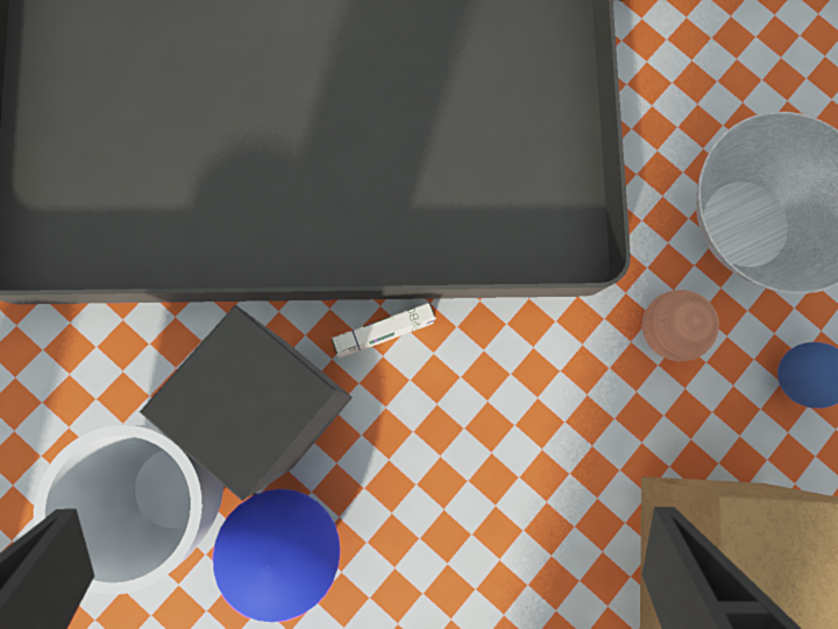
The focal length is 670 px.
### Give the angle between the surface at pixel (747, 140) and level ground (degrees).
63

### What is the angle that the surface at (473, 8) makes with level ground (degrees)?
0

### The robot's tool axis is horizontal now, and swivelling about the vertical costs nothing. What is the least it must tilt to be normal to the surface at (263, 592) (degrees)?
68

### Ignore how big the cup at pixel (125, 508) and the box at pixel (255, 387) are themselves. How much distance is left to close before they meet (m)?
0.013

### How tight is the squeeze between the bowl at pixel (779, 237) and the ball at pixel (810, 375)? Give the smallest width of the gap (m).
0.036

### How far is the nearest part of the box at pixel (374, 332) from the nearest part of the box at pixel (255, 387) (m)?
0.013

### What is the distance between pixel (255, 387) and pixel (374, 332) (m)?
0.135

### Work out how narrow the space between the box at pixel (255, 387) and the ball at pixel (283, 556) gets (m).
0.009

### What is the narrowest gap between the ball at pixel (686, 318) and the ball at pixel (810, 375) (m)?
0.046

